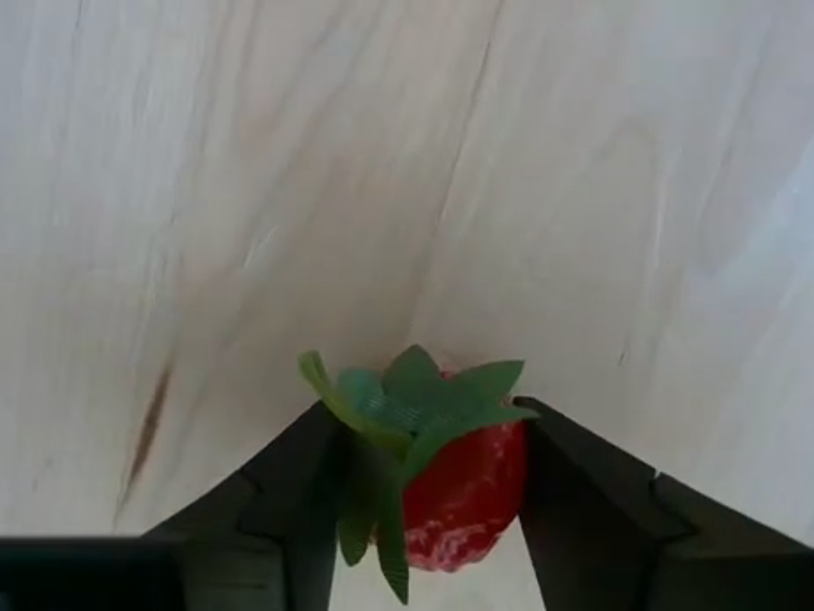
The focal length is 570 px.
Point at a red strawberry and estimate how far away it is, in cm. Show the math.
Pixel: (467, 493)
Edge pixels: (465, 435), (465, 564)
Apparent size = 564 - 435 = 129 px
True size ≈ 2.0 cm
Distance = focal length * true size / apparent size = 570 * 2.0 / 129 = 8.8 cm
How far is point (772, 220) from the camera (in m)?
0.101
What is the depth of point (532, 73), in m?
0.092
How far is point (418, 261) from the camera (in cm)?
9.8
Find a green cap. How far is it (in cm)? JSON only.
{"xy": [362, 423], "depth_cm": 8.9}
